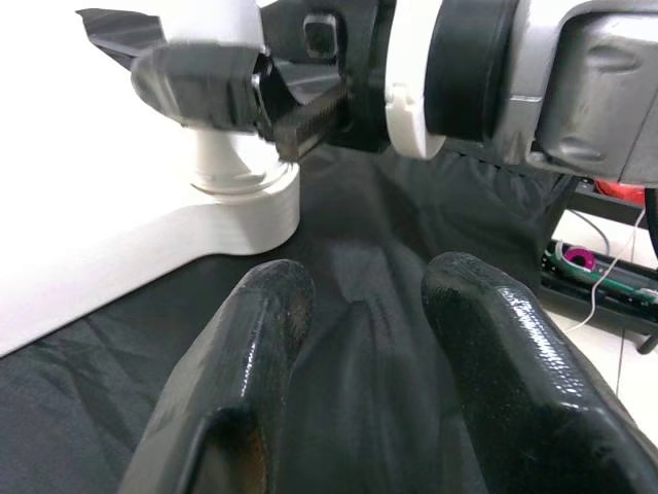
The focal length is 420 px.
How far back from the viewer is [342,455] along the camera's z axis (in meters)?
0.165

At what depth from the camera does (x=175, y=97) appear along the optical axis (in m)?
0.126

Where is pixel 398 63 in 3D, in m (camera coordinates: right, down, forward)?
(0.018, -0.049, 0.113)

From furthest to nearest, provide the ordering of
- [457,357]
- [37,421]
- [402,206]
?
[402,206]
[37,421]
[457,357]

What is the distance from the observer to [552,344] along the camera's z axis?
6.1 cm

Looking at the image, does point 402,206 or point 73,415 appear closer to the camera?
point 73,415

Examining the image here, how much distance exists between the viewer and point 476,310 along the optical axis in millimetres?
73

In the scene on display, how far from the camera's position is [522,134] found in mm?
115

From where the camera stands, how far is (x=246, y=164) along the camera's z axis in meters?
0.195

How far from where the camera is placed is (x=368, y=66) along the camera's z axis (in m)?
0.119

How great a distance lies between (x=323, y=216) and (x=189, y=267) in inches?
3.39

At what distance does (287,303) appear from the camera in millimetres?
77

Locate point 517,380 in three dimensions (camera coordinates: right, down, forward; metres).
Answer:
(0.027, 0.019, 0.060)

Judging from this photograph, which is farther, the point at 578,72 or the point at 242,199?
the point at 242,199

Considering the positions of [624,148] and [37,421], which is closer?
[624,148]

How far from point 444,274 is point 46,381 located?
0.595ft

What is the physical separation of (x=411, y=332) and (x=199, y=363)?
15.4cm

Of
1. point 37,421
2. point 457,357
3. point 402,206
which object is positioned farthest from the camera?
point 402,206

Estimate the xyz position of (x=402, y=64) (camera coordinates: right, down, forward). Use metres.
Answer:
(0.019, -0.049, 0.112)

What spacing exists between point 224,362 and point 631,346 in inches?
43.88

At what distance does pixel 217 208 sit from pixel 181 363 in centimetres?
15.1

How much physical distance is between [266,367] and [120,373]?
0.152m

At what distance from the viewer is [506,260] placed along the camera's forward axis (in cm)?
23.1
